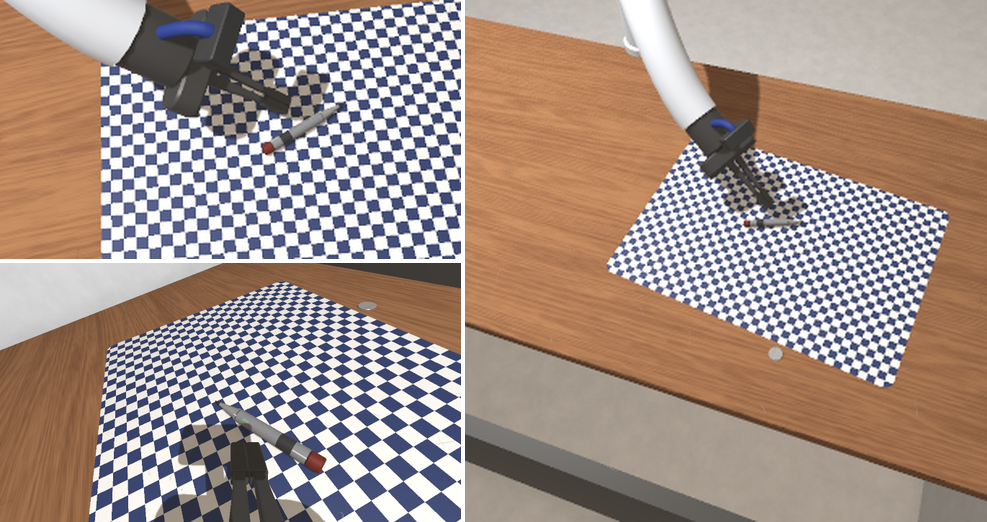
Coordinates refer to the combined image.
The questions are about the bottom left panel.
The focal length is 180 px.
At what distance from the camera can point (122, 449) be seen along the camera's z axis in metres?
0.185

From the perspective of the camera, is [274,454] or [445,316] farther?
[445,316]

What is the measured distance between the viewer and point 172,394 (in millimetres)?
224

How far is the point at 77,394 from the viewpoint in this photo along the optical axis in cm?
26.0

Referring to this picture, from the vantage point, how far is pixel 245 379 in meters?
0.217

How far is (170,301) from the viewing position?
0.431 m

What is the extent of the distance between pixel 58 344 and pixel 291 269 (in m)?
0.534

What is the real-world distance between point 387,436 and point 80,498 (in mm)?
262

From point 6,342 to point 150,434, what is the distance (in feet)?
1.726

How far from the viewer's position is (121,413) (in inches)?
8.66

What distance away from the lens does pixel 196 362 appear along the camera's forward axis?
258 mm

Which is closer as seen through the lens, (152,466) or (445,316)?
(152,466)

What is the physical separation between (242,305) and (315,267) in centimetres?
20.1

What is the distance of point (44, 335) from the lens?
1.451ft

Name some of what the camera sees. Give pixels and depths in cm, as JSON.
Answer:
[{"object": "coin", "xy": [367, 305], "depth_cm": 26.6}, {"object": "marker", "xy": [276, 438], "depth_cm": 14.9}]

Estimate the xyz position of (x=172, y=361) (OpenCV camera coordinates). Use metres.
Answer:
(-0.085, -0.046, 0.270)

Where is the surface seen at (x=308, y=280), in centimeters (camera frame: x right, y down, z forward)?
(15.3, -22.1, 36.3)

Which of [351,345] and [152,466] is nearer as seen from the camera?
[152,466]
